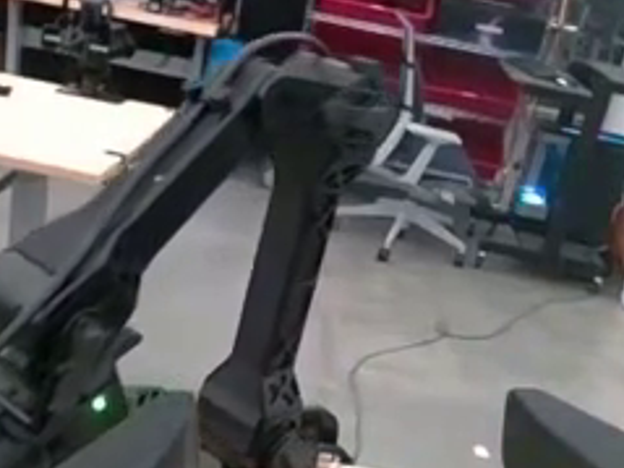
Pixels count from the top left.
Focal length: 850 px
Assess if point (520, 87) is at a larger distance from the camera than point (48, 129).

Yes

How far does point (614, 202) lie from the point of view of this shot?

405 centimetres

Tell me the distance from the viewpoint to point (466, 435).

263 centimetres

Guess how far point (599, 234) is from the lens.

411 centimetres

